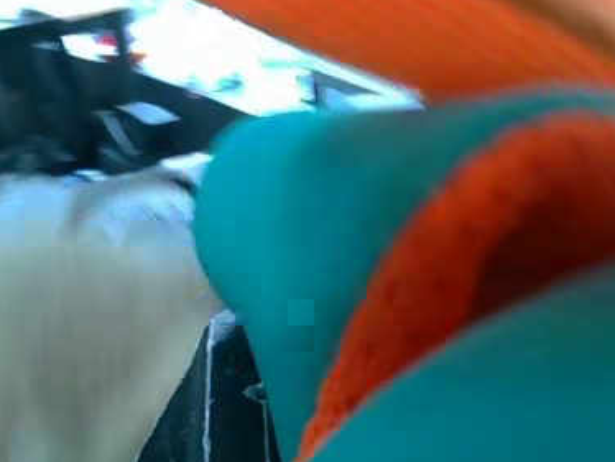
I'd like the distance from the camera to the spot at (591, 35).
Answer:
75 mm.
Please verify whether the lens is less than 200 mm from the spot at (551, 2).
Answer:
Yes.
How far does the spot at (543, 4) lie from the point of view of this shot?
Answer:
74 mm.
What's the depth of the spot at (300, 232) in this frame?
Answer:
65 mm.
